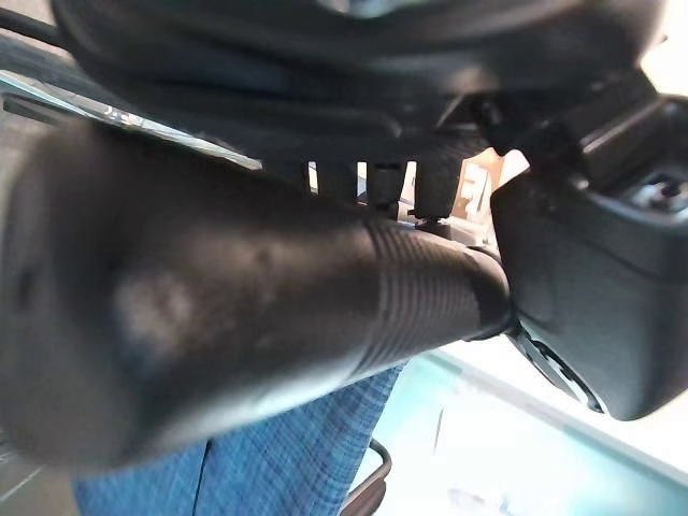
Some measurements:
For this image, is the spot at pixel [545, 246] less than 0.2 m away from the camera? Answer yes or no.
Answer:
yes
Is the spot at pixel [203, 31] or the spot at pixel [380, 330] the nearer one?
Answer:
spot at pixel [203, 31]
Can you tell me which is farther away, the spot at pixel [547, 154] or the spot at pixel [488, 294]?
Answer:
spot at pixel [488, 294]
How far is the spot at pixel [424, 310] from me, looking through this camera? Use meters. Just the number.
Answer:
0.072
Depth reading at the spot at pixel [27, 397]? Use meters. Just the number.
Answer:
0.044
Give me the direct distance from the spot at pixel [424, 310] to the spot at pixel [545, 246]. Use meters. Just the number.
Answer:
0.030
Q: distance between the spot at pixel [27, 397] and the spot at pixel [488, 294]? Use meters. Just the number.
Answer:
0.094
